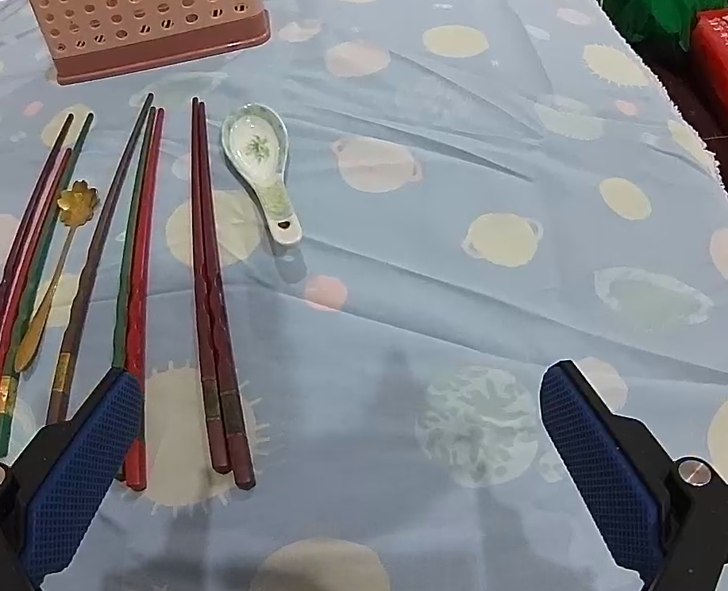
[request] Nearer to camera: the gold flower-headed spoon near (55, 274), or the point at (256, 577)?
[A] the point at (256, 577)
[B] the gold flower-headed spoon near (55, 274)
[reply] [A]
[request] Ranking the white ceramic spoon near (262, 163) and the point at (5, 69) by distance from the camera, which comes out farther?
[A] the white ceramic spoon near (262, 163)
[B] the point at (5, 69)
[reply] [B]
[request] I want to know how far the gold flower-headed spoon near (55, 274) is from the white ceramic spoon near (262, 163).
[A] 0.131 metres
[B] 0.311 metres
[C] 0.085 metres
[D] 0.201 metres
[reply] [A]
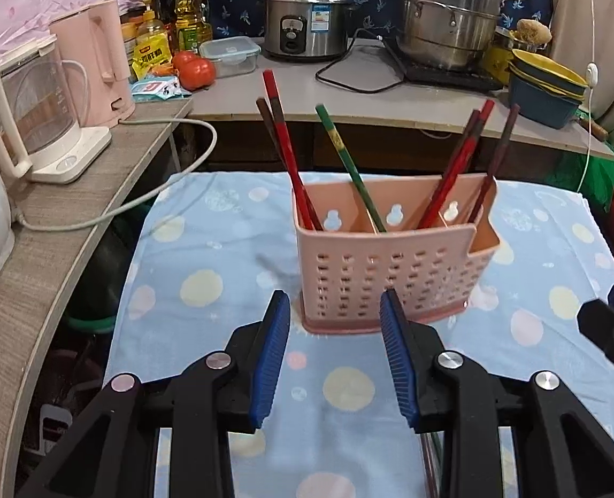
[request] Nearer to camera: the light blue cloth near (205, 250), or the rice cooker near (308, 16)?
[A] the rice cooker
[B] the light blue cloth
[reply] [B]
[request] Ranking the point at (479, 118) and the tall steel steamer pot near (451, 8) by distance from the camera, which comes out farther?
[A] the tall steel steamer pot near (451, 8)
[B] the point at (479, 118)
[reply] [A]
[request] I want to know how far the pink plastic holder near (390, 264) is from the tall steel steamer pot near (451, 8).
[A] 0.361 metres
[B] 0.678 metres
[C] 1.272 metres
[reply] [B]
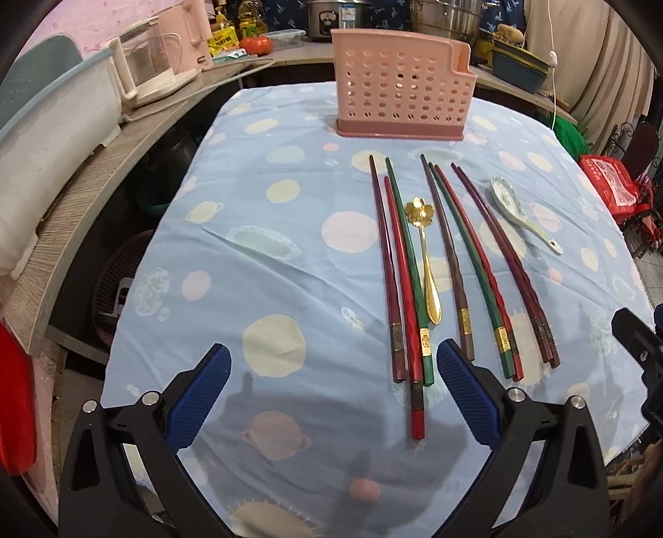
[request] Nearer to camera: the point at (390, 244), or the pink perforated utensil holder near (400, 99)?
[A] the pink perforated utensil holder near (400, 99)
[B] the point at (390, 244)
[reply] [B]
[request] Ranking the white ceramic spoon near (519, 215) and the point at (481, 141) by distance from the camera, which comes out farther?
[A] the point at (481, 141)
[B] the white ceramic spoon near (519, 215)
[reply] [A]
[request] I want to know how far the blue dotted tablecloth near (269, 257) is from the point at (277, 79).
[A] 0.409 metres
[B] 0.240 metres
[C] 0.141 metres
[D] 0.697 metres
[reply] [D]
